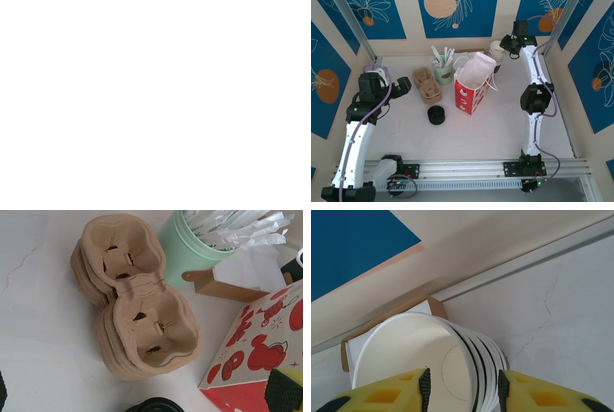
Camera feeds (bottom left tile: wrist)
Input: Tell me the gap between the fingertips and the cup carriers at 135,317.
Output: Close to 0.266 m.
